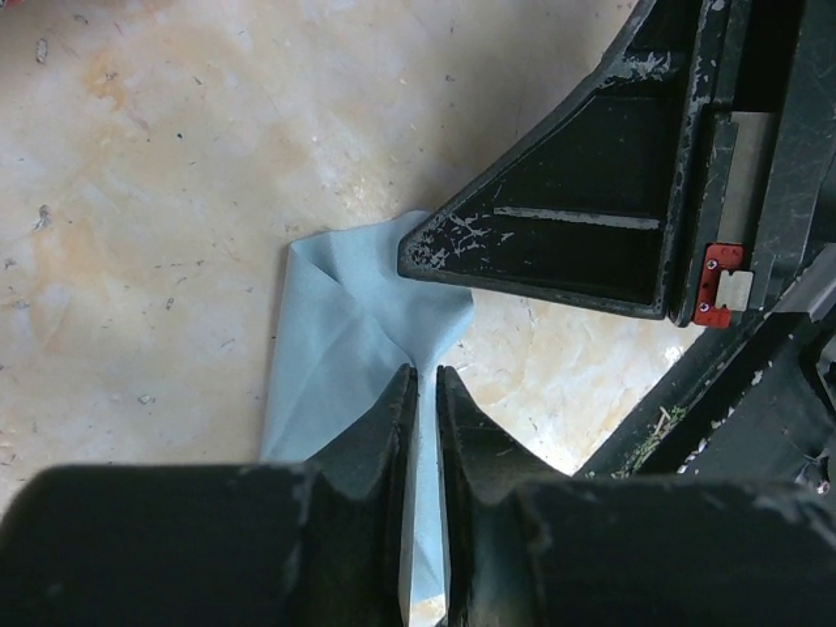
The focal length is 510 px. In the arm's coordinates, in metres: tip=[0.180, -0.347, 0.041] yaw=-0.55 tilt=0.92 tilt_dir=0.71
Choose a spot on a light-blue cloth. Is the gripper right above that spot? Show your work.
Light-blue cloth: at (355, 320)
Going straight down, the gripper lands at: (396, 369)
Gap right in the image ≈ -0.015 m
Gap up in the image ≈ 0.018 m
Image right, in the arm's axes = (cos(yaw), sin(yaw)) = (cos(-0.55), sin(-0.55)) = (0.853, -0.523)
Image up, in the arm's axes = (-sin(yaw), cos(yaw)) = (0.523, 0.853)
Move = gap right * image right + gap up * image up = -0.015 * (0.853, -0.523) + 0.018 * (0.523, 0.853) = (-0.003, 0.023) m
Target = tip + move = (0.180, -0.347) + (-0.003, 0.023) = (0.177, -0.324) m
Length of the move = sqrt((-0.003)^2 + 0.023^2) = 0.023 m
Lined up (within 0.02 m)? 0.023 >= 0.02, so no
